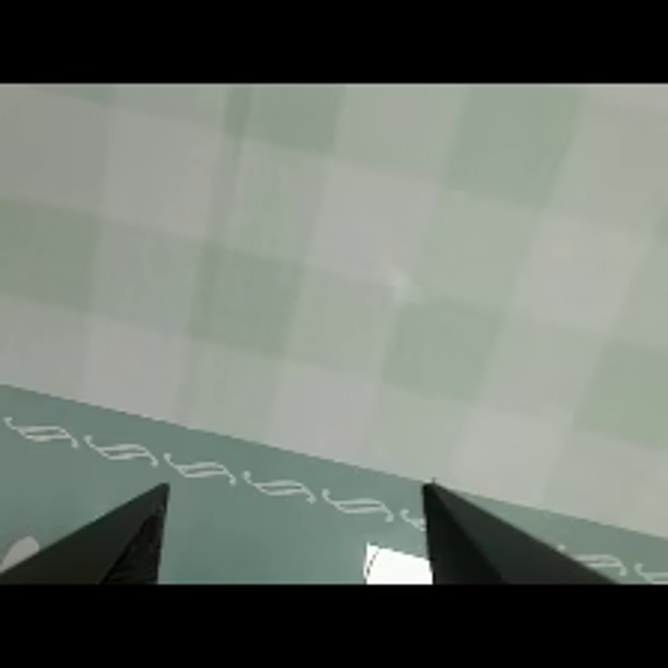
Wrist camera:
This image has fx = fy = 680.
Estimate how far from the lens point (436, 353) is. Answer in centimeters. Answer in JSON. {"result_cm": 27}
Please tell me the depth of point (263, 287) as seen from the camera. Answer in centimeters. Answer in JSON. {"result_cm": 27}
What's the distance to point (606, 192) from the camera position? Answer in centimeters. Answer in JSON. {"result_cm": 24}
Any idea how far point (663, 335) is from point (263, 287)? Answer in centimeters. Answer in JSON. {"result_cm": 15}
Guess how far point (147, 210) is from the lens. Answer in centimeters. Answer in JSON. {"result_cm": 26}
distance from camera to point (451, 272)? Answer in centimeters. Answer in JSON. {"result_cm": 26}
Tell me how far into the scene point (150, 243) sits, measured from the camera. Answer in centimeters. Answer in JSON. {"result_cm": 26}
